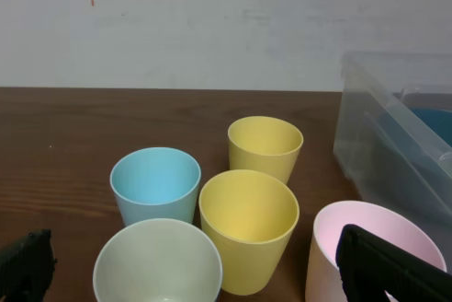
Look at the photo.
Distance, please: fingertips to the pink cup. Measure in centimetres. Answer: about 19.3 cm
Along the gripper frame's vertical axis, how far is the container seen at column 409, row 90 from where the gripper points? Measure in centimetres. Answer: 4.3 cm down
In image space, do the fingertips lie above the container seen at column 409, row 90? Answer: no
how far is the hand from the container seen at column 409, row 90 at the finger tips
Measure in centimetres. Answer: about 41.7 cm
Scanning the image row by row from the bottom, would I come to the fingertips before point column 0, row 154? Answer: yes
